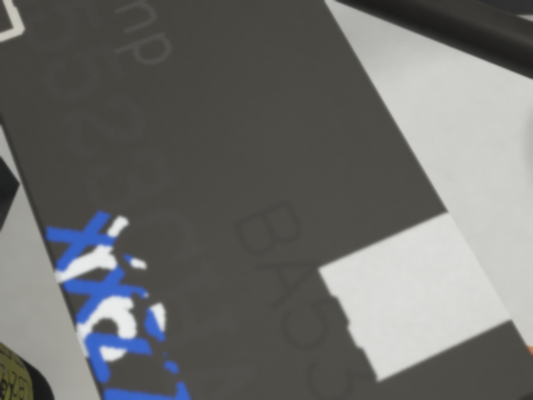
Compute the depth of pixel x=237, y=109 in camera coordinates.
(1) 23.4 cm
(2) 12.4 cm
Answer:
2
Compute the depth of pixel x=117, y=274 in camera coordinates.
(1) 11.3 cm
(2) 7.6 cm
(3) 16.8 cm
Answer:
1
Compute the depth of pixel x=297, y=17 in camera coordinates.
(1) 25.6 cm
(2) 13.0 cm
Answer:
2
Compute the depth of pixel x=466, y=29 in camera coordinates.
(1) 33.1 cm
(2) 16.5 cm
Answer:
1
